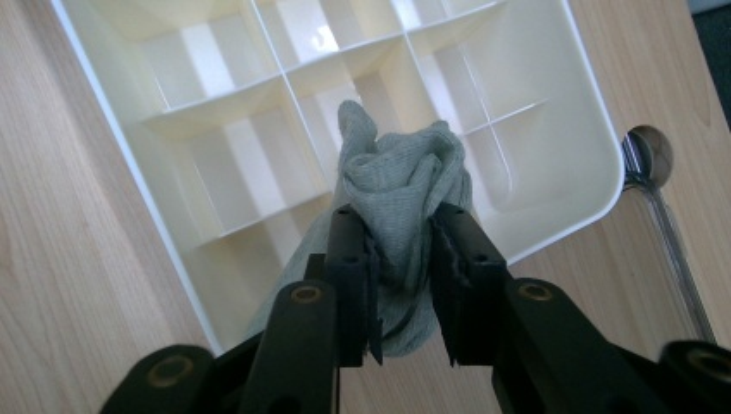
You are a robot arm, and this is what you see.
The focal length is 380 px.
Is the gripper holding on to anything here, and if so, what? Yes, it's pinching a bunched-up piece of soft grey fabric.
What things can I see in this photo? There is a grey piece of fabric, a cream-coloured tray with compartments, a metal spoon, a black gripper and a wood-look table.
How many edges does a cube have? A cube has twelve edges.
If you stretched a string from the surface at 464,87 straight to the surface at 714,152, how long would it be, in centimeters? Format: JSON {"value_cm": 22.2}
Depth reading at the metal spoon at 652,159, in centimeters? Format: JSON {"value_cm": 28.1}
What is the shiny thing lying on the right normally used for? It's a spoon, which is normally used for eating, stirring or serving food.
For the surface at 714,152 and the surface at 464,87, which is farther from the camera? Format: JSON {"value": "surface at 714,152"}
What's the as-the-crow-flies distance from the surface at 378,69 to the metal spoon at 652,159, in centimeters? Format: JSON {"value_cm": 22.2}
